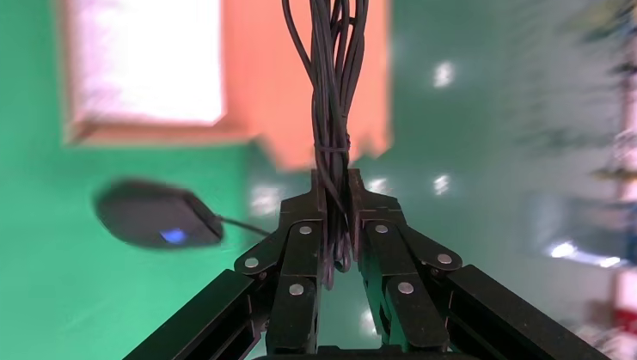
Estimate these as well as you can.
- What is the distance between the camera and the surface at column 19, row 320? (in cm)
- Around 31.6 centimeters
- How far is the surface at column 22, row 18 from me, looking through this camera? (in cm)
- Around 31.0 centimeters
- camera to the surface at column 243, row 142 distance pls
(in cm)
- Around 46.3 centimeters
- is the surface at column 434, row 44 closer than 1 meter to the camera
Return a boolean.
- True
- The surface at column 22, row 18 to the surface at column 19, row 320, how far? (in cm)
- Around 25.8 centimeters
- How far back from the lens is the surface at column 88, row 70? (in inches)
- Around 13.5 inches
